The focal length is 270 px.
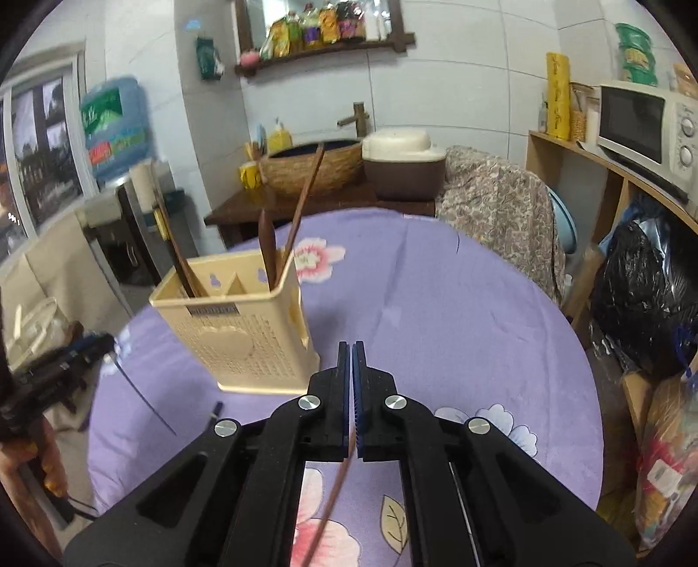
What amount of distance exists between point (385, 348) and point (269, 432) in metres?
0.281

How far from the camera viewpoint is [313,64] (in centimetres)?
85.1

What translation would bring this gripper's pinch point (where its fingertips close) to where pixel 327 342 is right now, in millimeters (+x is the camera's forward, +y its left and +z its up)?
(220, 30, -43)

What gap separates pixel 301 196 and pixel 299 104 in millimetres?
1045

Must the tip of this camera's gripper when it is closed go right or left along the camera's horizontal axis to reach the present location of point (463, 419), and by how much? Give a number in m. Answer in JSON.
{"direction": "right", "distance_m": 0.119}

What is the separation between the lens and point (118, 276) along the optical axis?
2.798 ft

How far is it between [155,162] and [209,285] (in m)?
0.889

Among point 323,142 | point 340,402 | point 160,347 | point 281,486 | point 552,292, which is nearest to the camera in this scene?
point 281,486

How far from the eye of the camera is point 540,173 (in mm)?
919

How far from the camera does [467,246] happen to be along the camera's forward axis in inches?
18.85

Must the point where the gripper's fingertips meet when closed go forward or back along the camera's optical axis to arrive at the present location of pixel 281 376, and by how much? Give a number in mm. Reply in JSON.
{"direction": "forward", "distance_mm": 142}

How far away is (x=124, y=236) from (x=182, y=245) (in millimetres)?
275

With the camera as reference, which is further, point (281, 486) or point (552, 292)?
point (552, 292)

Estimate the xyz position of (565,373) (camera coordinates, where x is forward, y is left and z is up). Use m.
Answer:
(0.242, -0.272, -0.115)

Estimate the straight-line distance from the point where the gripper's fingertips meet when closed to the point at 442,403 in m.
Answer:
0.189

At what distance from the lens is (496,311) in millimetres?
347

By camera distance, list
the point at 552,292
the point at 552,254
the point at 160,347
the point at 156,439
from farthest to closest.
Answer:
the point at 552,292 → the point at 552,254 → the point at 160,347 → the point at 156,439

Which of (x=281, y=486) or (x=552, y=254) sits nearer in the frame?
(x=281, y=486)

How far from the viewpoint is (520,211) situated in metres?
0.646

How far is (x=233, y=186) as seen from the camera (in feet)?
3.369

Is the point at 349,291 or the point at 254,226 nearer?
the point at 349,291

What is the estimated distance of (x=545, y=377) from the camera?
24.8cm

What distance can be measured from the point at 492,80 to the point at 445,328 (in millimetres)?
1085

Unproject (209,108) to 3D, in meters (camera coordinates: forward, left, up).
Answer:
(0.786, 0.547, 0.678)

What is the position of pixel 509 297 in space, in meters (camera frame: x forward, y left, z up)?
(0.362, -0.247, -0.024)

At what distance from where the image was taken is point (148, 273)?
0.808 metres
